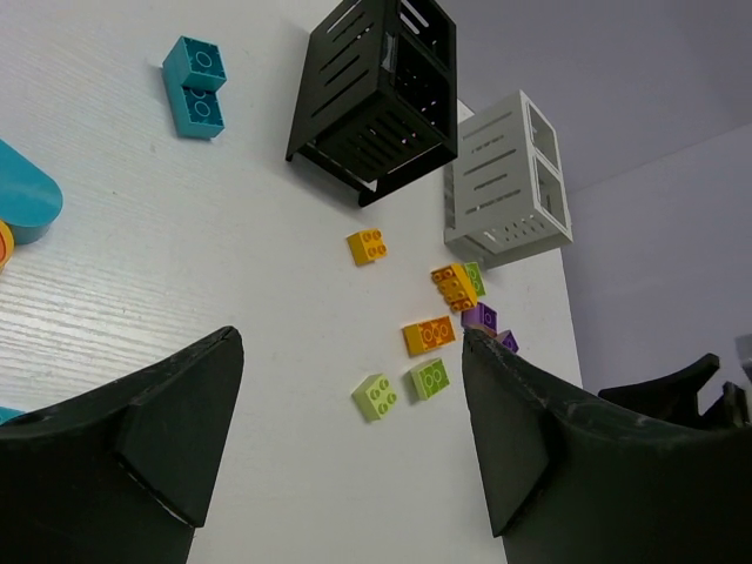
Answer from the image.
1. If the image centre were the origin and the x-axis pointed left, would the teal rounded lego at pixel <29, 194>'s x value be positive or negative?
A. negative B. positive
B
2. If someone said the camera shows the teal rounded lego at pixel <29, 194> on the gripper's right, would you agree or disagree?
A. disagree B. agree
A
